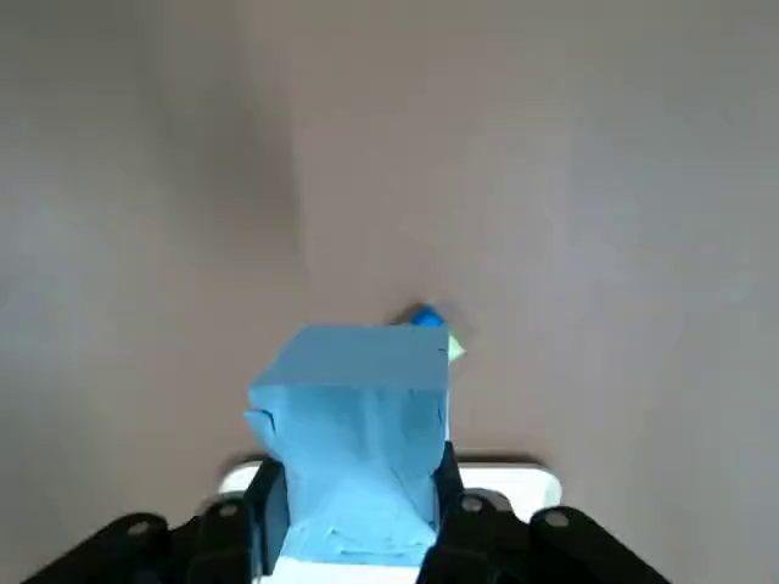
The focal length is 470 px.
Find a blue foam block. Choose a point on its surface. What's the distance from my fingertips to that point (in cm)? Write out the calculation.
Where the fingertips would meet: pixel (365, 459), depth ≈ 15.6 cm
Blue foam block: pixel (347, 406), depth ≈ 12.8 cm
Forward = object depth − fingertip depth = 12.8 − 15.6 = -2.8 cm
Right of the fingertips ≈ -0.3 cm
Down from the fingertips ≈ -2.4 cm
Total distance = √(forward² + right² + down²) = √((-2.8)² + (-0.3)² + (-2.4)²) = 3.7 cm
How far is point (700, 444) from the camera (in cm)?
40.9
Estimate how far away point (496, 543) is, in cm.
9.5
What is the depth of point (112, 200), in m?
0.324
